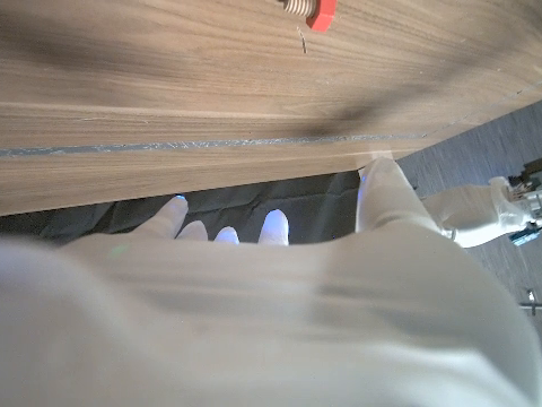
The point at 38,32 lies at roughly 14.8 cm from the camera.
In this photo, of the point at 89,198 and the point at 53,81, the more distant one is the point at 89,198.
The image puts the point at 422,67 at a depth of 37.3 cm.
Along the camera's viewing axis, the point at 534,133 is 150.3 cm out.
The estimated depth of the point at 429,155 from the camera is 188.3 cm.
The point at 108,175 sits 38.0 cm from the camera.
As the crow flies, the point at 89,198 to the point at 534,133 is 204.0 cm.
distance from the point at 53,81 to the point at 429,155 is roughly 211.9 cm
